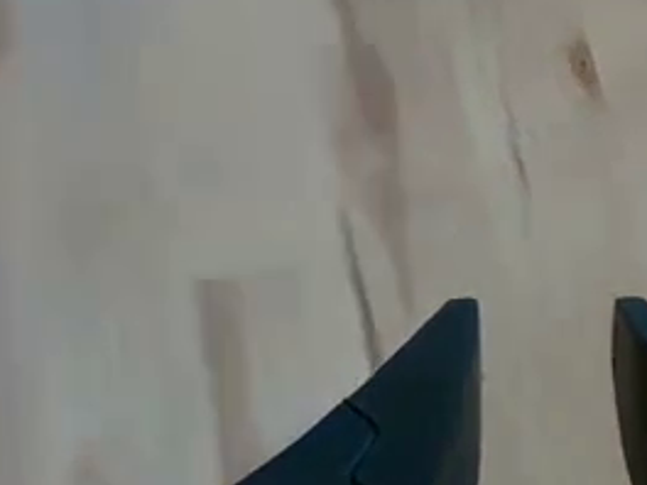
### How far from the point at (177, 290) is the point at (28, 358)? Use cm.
About 4.2cm.

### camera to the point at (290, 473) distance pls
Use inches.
About 2.5in.

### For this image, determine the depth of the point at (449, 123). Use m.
About 0.240m.

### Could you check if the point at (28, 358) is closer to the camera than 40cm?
Yes.

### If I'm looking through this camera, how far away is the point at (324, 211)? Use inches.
About 9.4in.

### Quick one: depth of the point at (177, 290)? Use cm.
About 23.7cm.

